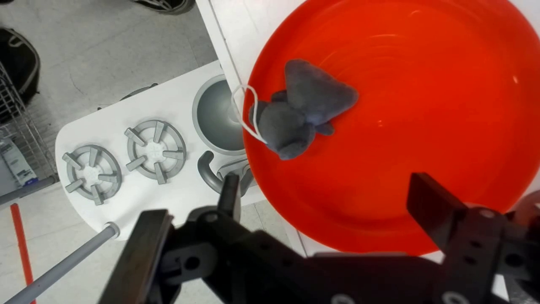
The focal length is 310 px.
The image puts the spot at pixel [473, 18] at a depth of 18.0 cm.
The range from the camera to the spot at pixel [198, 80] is 61.7 cm.
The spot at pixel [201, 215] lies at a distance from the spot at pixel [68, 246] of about 153.2 cm.
